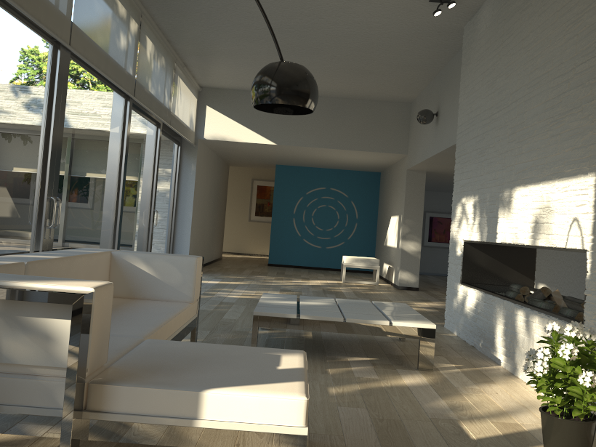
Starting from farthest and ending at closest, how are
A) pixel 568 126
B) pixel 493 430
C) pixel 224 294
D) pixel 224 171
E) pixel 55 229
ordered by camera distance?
pixel 224 171 → pixel 224 294 → pixel 55 229 → pixel 568 126 → pixel 493 430

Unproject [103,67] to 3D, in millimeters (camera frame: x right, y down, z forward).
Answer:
(-1688, -1351, 5559)

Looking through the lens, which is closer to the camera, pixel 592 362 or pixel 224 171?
pixel 592 362

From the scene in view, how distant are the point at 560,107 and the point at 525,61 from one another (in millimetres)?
816

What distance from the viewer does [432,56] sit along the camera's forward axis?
766cm

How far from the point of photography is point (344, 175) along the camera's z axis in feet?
45.7

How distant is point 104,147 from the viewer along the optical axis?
19.7 feet

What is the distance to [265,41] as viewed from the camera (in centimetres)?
758

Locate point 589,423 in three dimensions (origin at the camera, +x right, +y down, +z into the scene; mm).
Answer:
(1217, 832, 2714)

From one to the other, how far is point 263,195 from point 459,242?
1196 cm

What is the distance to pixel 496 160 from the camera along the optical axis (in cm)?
510

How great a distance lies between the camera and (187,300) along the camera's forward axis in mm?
3981

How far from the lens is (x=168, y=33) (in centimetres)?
756

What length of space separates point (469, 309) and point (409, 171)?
202 inches

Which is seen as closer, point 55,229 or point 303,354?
point 303,354

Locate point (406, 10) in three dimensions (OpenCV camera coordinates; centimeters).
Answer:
(105, -206, 615)

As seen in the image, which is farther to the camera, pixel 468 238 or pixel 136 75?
pixel 136 75

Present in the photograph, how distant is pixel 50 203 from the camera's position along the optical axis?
471 cm

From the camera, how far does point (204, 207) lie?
1177 cm

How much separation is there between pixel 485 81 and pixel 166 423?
453cm

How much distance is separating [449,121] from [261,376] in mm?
5963

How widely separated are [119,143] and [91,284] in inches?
183

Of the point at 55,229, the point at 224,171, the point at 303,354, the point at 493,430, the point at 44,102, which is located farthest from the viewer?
the point at 224,171
